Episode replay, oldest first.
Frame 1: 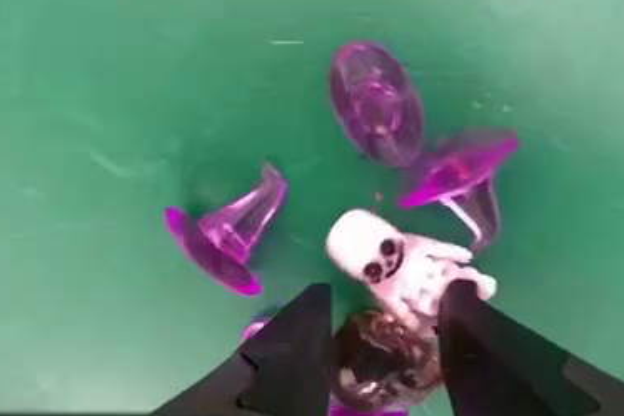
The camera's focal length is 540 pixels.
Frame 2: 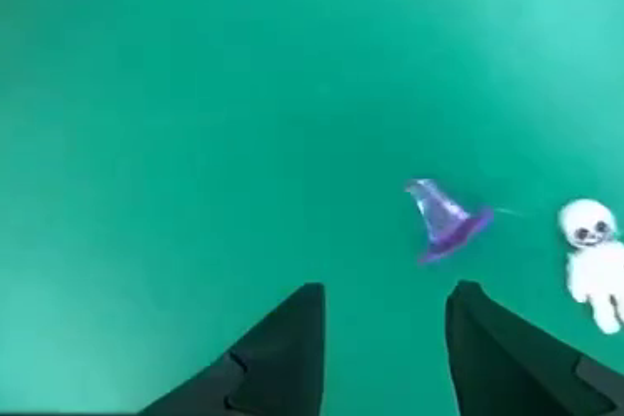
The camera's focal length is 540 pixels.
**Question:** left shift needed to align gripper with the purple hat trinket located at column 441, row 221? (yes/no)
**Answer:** no

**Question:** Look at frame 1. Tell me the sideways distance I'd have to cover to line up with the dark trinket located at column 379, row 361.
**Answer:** left: 0.3 centimeters

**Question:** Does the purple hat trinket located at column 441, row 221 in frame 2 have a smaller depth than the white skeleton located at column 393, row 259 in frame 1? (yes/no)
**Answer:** no

